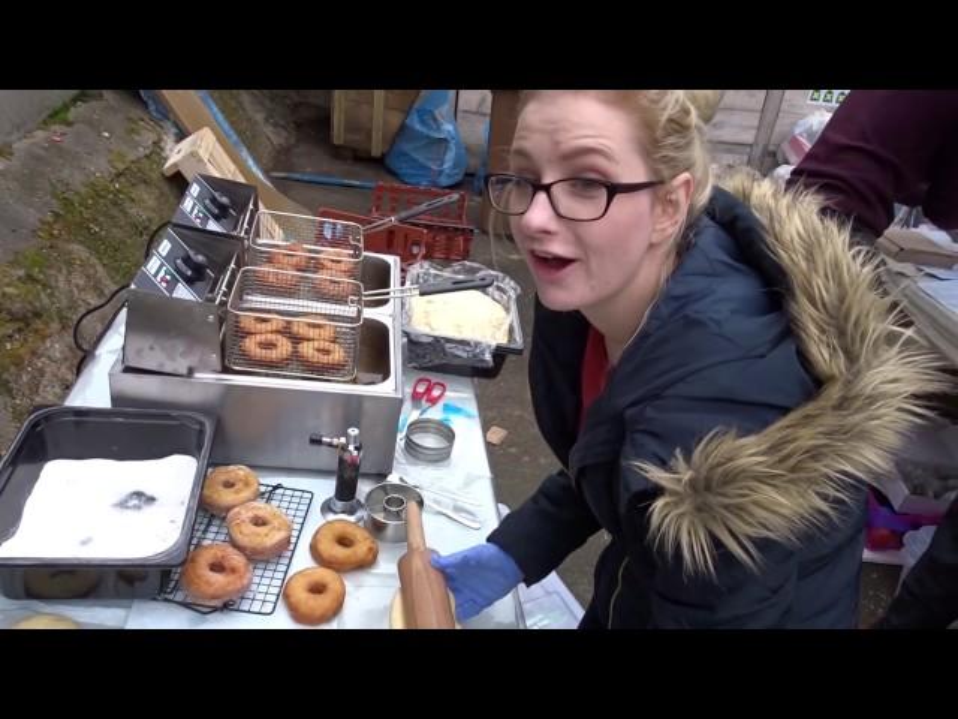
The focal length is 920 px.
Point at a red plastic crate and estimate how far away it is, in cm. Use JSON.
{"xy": [385, 237], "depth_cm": 240.1}
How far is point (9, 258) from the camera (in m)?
1.884
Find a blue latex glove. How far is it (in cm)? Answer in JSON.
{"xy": [478, 577], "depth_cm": 121.2}
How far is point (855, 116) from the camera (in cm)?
176.7
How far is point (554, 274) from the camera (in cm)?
99.5
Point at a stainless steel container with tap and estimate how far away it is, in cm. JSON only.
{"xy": [292, 400], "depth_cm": 128.1}
